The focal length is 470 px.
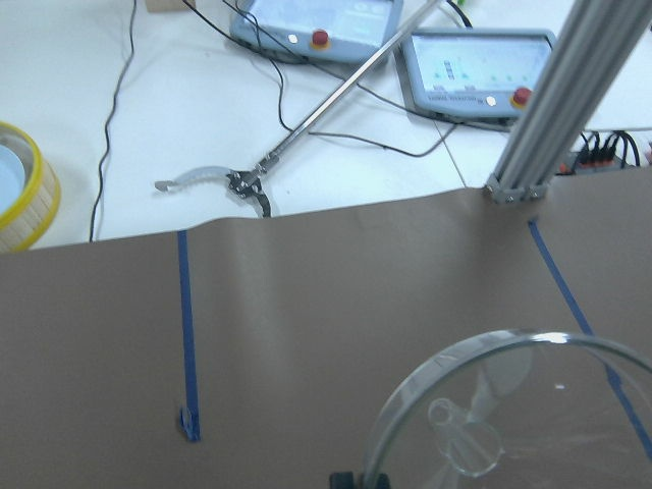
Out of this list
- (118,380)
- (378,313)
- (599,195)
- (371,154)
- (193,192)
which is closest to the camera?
(118,380)

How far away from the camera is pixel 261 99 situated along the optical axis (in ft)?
2.644

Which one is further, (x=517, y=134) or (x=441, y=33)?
(x=441, y=33)

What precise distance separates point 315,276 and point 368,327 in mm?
77

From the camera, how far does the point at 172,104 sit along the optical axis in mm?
788

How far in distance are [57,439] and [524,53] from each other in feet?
2.974

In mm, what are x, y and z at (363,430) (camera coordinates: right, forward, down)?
(32, 414, 160)

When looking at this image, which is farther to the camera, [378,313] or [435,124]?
[435,124]

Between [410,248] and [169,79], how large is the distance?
1.812 feet

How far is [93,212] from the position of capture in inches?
25.98

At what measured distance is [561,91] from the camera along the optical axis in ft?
1.435

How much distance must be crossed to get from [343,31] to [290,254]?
1.778 ft

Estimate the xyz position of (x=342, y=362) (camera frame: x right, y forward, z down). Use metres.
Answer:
(0.015, 0.447, 0.108)

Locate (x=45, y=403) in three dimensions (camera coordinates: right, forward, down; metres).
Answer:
(-0.246, 0.413, 0.137)

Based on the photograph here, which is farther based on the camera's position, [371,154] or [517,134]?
[371,154]

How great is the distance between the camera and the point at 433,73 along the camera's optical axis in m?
0.816

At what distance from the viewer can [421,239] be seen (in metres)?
0.529

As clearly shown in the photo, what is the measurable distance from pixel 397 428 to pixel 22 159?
65.6cm

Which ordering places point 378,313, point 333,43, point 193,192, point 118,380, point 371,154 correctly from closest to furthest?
1. point 118,380
2. point 378,313
3. point 193,192
4. point 371,154
5. point 333,43

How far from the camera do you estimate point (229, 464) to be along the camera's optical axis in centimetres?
39.4

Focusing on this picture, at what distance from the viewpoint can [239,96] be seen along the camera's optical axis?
0.807m

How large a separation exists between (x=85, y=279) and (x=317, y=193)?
34.1 cm

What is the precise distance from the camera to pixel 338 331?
0.464 meters
